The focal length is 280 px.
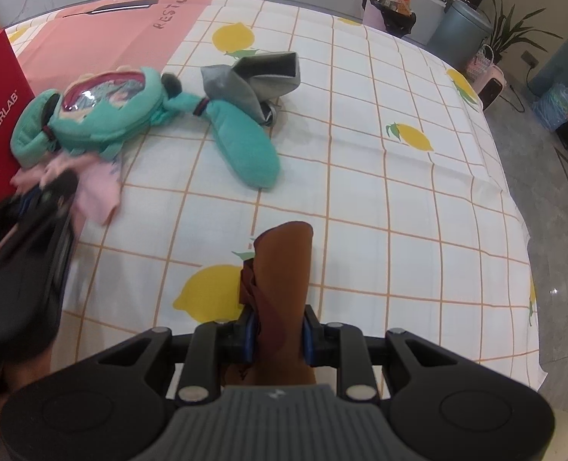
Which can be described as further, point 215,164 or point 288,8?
point 288,8

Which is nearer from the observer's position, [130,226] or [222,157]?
[130,226]

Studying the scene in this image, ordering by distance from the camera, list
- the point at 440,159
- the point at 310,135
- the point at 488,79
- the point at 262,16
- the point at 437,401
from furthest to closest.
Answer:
the point at 488,79, the point at 262,16, the point at 440,159, the point at 310,135, the point at 437,401

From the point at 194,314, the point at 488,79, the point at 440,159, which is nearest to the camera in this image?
the point at 194,314

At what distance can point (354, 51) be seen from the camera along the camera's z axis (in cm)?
28.3

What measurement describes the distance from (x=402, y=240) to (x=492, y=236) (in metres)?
0.115

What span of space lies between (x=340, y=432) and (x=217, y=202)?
0.153 metres

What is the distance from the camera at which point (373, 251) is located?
19.1cm

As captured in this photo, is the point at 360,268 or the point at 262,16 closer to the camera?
the point at 360,268

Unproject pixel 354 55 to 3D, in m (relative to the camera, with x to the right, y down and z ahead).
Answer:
(0.082, -0.202, 0.279)

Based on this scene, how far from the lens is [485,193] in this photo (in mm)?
238

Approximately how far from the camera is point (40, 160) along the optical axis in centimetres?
15.7

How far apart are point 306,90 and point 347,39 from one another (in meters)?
0.141

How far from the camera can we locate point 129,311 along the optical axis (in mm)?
145

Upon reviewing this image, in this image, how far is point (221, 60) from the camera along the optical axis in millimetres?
232

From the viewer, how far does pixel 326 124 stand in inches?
8.77

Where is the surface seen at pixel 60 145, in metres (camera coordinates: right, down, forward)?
(-0.167, -0.066, 0.159)

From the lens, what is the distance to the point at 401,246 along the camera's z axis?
197 millimetres

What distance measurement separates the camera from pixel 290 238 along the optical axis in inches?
4.48

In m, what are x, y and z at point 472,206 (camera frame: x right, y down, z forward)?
(0.179, -0.025, 0.228)

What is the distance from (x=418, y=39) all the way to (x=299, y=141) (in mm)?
1511

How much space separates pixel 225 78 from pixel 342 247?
0.443 feet

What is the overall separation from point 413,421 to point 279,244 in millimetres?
81
